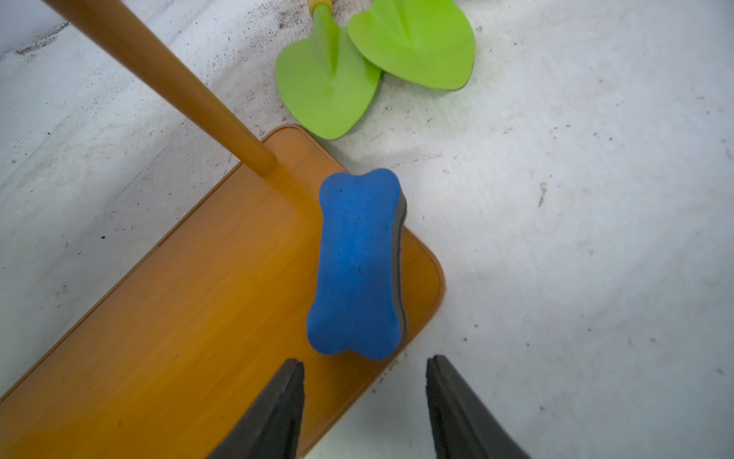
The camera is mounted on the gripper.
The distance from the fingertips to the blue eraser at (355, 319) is 1.8 centimetres.
